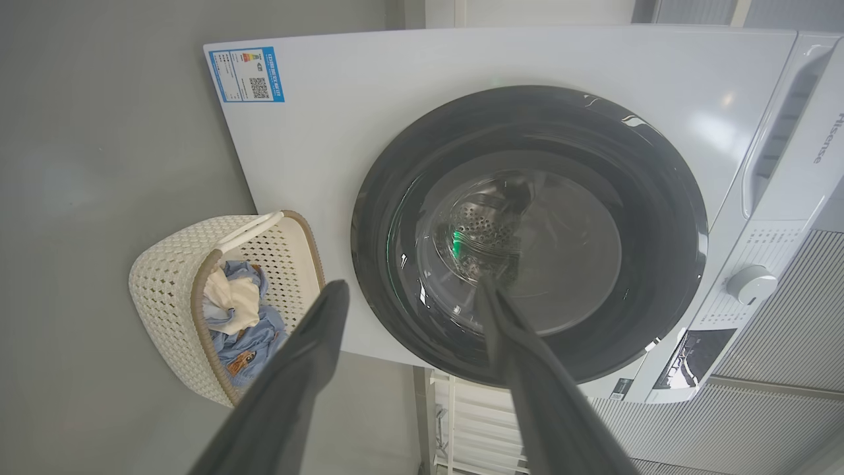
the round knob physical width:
0.050 m
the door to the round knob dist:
0.168 m
